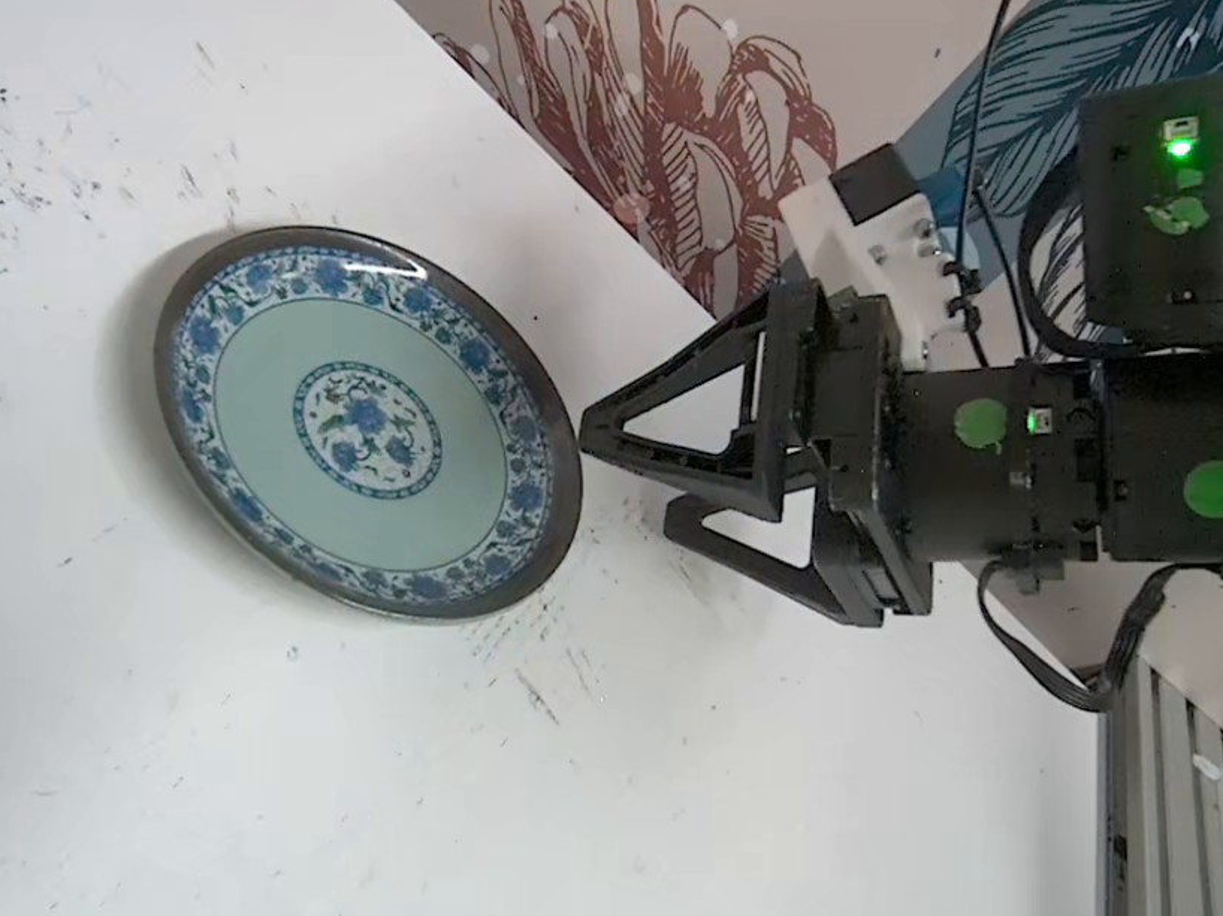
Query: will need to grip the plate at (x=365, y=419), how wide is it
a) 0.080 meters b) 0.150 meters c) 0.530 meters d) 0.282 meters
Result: b
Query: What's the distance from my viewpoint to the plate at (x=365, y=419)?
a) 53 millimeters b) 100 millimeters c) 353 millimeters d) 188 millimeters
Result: c
